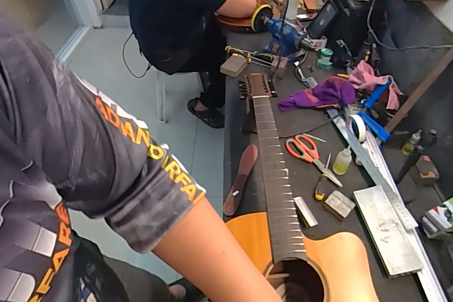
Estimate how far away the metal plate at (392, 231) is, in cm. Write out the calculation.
Edges: (367, 188), (407, 273)
Real size parallel to the image plane ≈ 22.3 cm
Size in pixels = sqrt((407 - 367)^2 + (273 - 188)^2) = 94 px
Focal length ≈ 290 px
Depth = focal length * real size / size in pixels = 290 * 22.3 / 94 = 68.8 cm
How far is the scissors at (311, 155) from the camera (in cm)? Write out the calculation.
Edges: (285, 146), (342, 184)
Real size parallel to the image plane ≈ 20.0 cm
Size in pixels = sqrt((342 - 285)^2 + (184 - 146)^2) = 69 px
Depth = focal length * real size / size in pixels = 290 * 20.0 / 69 = 84.1 cm
